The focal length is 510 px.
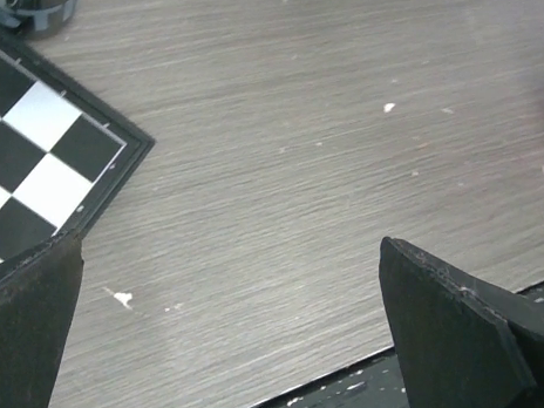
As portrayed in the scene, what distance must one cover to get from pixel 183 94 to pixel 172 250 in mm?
120

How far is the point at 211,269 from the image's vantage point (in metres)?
0.368

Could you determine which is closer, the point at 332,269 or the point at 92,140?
the point at 92,140

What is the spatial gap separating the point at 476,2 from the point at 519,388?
1.749ft

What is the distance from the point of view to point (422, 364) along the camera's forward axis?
0.392 feet

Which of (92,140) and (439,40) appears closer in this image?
(92,140)

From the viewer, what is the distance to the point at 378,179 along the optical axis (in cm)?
43.8

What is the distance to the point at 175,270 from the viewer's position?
35.7 cm

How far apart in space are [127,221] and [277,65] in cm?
18.0

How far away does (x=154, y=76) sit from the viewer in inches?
14.83

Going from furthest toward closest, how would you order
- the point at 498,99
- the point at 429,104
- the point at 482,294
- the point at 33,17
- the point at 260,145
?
the point at 498,99 > the point at 429,104 > the point at 260,145 > the point at 33,17 > the point at 482,294

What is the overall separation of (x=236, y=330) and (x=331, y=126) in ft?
0.606

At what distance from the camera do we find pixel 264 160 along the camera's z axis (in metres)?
0.400

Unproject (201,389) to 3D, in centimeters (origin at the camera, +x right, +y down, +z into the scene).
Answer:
(-4.9, 12.7, 35.0)

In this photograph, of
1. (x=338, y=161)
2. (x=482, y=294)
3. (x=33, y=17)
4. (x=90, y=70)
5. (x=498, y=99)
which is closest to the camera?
(x=482, y=294)

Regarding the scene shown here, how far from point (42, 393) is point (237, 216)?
0.882 feet

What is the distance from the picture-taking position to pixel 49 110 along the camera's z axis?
12.71 inches

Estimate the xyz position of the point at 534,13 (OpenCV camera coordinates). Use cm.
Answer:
(28.2, -20.6, 55.6)

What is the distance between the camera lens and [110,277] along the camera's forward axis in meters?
0.339

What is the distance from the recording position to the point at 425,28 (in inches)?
19.34

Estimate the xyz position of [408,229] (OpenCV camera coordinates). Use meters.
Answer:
(0.115, 0.021, 0.441)

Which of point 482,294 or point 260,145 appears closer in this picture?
point 482,294

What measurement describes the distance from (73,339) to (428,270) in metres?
0.274
